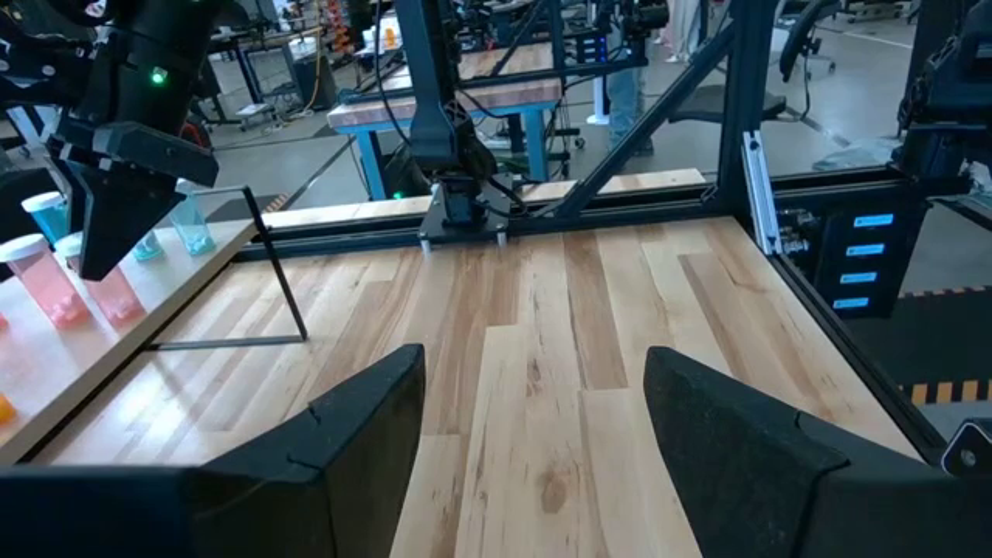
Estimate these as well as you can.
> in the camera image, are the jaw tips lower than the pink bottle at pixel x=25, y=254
yes
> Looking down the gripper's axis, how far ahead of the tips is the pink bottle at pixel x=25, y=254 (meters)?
0.216
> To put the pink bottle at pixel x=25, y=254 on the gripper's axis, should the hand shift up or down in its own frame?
down
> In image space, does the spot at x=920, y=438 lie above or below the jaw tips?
below
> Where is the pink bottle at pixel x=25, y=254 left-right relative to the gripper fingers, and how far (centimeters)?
left 32.3
